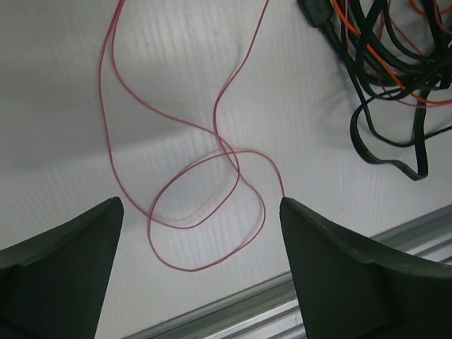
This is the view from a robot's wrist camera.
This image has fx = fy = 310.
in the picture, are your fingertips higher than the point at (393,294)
yes

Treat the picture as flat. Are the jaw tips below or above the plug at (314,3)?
below

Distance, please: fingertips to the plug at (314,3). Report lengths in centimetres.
13.7 cm

